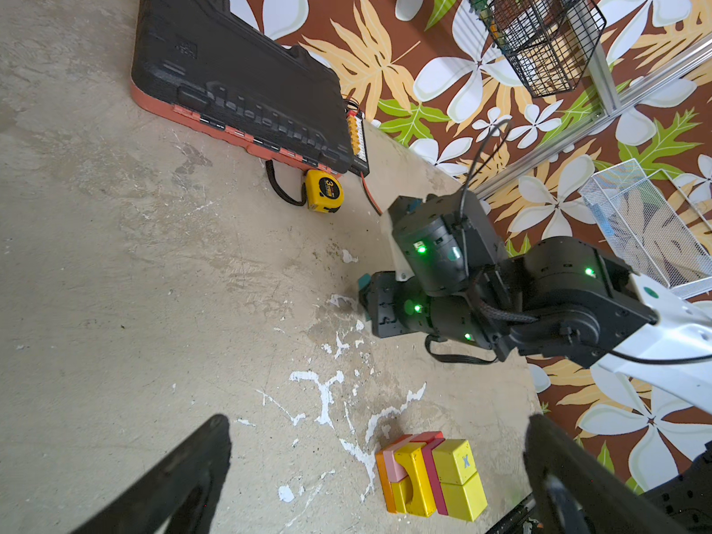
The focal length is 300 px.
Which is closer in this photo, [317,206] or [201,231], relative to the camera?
[201,231]

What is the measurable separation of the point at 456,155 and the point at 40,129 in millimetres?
791

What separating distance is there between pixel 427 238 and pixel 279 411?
8.74 inches

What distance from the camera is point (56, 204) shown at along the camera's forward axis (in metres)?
0.262

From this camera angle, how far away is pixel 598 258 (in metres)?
0.209

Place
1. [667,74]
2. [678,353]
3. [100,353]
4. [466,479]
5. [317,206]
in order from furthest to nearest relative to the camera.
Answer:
[667,74] → [317,206] → [466,479] → [100,353] → [678,353]

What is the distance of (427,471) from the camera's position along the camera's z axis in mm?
316

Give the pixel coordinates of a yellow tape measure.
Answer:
[324,191]

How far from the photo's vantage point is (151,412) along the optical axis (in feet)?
0.819

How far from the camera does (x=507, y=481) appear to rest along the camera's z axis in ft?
1.639

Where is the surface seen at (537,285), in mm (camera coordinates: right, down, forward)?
(130, 12, 204)

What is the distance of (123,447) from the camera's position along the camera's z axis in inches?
9.15

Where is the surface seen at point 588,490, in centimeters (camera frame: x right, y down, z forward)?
(5.3, 4.7, 6.4)

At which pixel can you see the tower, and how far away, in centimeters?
(434,478), 31.0 centimeters

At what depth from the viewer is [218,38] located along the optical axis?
0.366 meters

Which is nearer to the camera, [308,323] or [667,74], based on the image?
[308,323]

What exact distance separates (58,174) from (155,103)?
0.109m

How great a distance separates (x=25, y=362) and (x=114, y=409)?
60 mm

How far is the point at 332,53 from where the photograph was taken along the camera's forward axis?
1.810 ft
